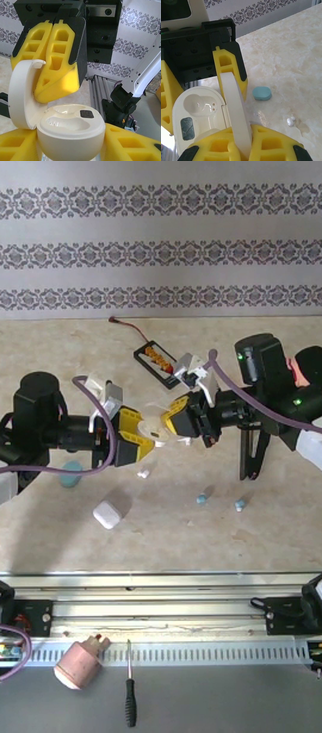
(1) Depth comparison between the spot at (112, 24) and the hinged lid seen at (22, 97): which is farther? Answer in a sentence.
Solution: In this photo, of the spot at (112, 24) and the hinged lid seen at (22, 97), the more distant one is the spot at (112, 24).
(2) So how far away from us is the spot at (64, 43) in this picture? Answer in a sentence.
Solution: The spot at (64, 43) appears at a camera distance of 0.099 meters.
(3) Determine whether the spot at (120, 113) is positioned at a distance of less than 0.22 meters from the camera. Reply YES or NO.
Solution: NO
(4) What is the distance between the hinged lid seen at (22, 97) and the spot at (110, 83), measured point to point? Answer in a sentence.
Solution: Taking depth into account, the hinged lid seen at (22, 97) and the spot at (110, 83) are 0.730 meters apart.
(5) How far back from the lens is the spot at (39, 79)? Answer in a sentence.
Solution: Measured from the camera, the spot at (39, 79) is 0.092 meters away.
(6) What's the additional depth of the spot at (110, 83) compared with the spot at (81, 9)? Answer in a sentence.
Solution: The distance from the camera to the spot at (110, 83) exceeds that to the spot at (81, 9) by 0.652 meters.
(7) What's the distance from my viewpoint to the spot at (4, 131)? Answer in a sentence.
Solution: From the viewpoint of this photo, the spot at (4, 131) is 0.343 meters away.
